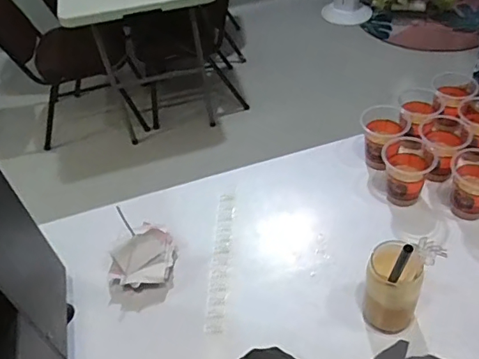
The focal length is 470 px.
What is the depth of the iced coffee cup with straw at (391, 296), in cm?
62.4
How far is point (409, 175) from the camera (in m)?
0.775
